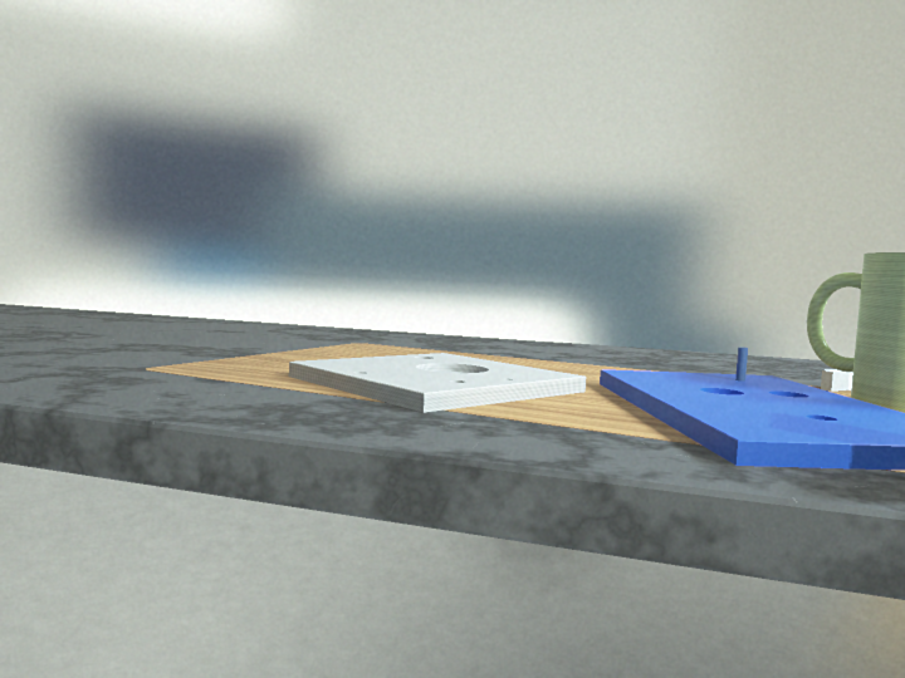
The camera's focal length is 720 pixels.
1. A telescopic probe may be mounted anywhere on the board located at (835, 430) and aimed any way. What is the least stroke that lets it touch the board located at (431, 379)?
2 cm
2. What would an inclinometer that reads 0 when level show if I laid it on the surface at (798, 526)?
90°
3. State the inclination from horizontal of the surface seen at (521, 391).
89°
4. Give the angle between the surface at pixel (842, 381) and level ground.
90°
